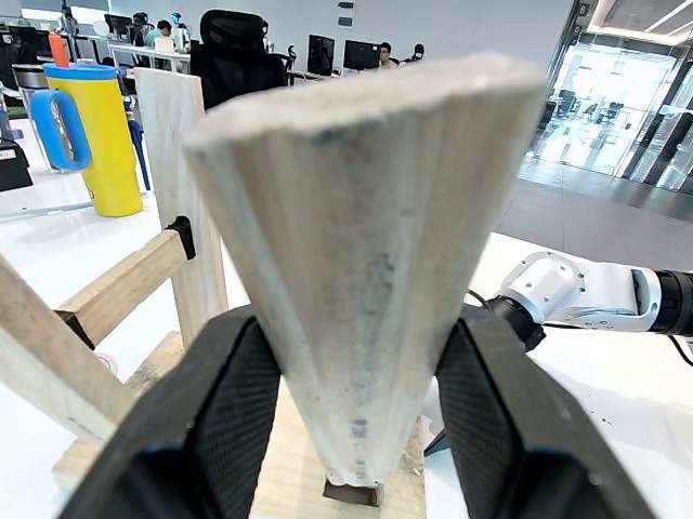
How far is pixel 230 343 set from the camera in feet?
0.222

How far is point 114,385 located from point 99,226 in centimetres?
48.0

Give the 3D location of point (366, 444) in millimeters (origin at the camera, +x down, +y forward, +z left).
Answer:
(52, 106, -4)

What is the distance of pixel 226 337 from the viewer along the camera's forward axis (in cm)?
7.0

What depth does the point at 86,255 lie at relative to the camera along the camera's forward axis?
0.439 metres

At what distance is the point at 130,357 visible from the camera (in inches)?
11.82

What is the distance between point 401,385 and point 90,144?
23.41 inches

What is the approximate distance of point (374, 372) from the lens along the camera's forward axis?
0.077 metres

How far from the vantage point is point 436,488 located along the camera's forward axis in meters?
0.247

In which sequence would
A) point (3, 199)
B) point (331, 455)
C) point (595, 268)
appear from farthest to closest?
1. point (3, 199)
2. point (595, 268)
3. point (331, 455)

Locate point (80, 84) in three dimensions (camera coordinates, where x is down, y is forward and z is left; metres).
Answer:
(-0.264, 0.433, 0.363)

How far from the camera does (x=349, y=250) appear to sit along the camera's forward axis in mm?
53

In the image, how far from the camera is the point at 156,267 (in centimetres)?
18.1

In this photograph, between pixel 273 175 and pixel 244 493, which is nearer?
pixel 273 175

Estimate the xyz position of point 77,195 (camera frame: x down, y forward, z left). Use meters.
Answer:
(-0.157, 0.584, 0.492)

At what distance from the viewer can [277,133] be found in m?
0.042

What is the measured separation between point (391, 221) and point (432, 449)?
26.5cm

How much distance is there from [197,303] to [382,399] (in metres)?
0.194

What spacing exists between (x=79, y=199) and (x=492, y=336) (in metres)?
0.732

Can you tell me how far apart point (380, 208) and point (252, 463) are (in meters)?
0.062

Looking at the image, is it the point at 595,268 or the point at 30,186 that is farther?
the point at 30,186

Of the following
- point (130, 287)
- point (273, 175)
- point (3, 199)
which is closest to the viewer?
point (273, 175)

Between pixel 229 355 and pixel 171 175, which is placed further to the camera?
pixel 171 175
